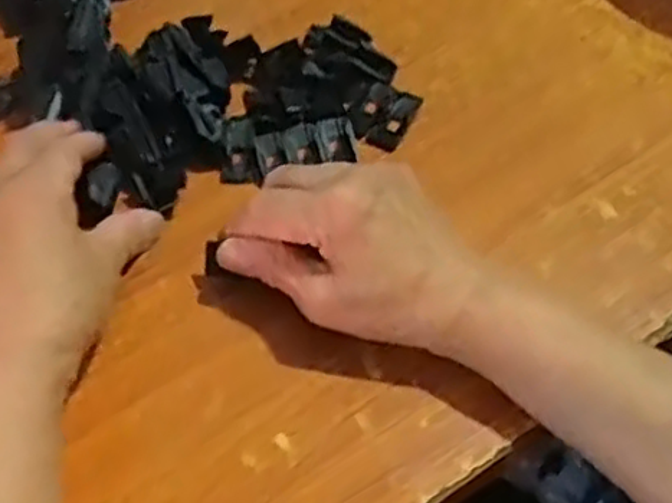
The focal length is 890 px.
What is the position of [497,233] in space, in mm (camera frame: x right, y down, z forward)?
(84, -9, 470)

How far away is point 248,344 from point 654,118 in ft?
0.864

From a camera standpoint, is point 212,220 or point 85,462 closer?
point 85,462

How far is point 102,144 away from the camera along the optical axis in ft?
1.575

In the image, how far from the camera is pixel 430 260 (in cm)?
39.8

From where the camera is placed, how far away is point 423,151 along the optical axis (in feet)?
1.660

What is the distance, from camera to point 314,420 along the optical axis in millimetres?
413

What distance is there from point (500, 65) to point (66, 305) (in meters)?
0.304

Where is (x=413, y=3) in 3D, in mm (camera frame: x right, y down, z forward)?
(49, -158, 577)

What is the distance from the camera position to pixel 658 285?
45.5 cm

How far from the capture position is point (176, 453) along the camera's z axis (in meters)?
0.407

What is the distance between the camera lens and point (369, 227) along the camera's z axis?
392 mm

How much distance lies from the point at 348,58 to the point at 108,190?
0.533 ft

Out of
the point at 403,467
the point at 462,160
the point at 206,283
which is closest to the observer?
the point at 403,467

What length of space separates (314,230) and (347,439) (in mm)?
97

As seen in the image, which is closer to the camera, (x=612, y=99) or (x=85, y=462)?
(x=85, y=462)

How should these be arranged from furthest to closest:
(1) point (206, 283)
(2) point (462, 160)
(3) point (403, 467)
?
(2) point (462, 160) → (1) point (206, 283) → (3) point (403, 467)

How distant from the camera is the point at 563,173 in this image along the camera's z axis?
0.497 meters

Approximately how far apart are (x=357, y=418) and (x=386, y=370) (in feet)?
0.098

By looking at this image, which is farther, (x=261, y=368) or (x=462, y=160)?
(x=462, y=160)

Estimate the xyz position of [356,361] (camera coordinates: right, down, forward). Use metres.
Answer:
(0.010, 0.053, 0.429)

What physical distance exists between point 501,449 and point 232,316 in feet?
0.475

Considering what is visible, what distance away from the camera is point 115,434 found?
41.0cm
